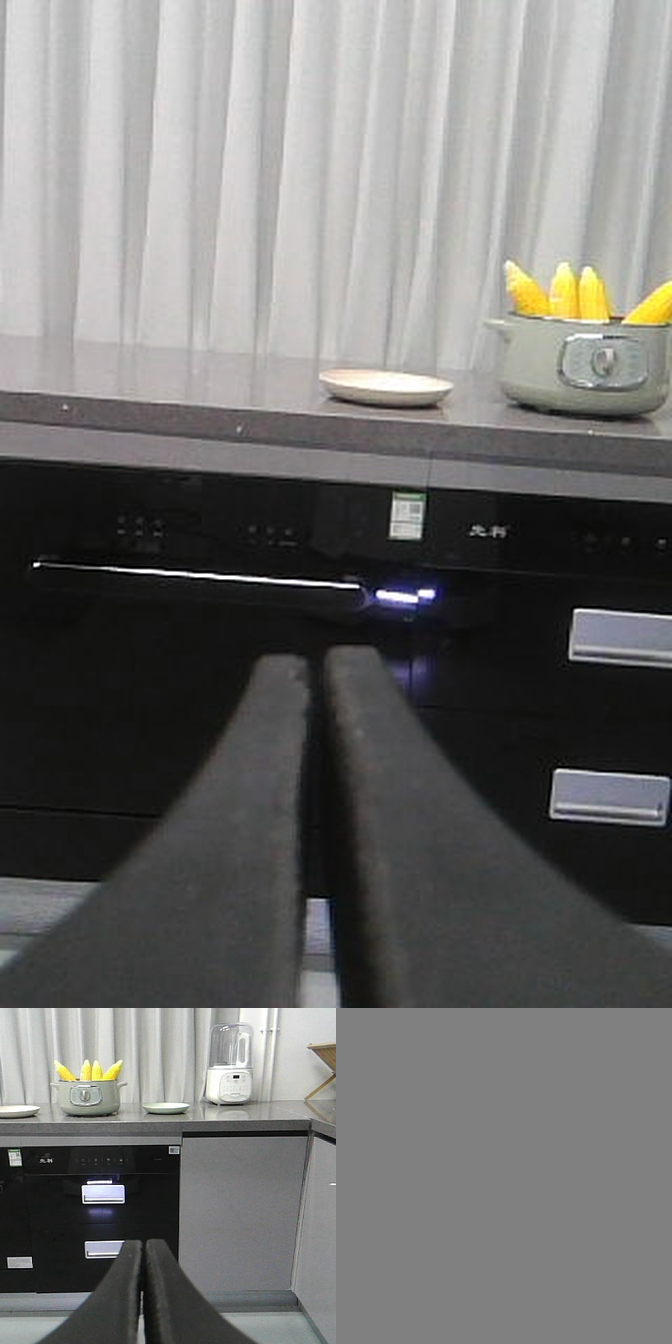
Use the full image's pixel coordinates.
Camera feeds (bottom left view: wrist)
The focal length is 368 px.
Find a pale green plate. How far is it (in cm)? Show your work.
Pixel: (166, 1107)
Edges: (143, 1108), (188, 1108)
Apparent span = 188 - 143 = 45 px
Real span: about 17.8 cm
Depth = focal length * real span / apparent span = 368 * 17.8 / 45 = 145.6 cm
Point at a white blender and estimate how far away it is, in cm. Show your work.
Pixel: (230, 1065)
Edges: (209, 1063), (251, 1064)
Apparent span = sqrt((251 - 209)^2 + (1064 - 1063)^2) = 42 px
Real span: about 20.6 cm
Depth = focal length * real span / apparent span = 368 * 20.6 / 42 = 180.5 cm
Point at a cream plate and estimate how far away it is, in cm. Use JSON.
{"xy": [13, 1111], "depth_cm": 136.8}
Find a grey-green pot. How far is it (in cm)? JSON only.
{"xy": [85, 1097], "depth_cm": 135.3}
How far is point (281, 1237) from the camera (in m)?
1.45
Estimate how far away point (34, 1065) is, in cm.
182.6
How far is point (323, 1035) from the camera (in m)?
1.80
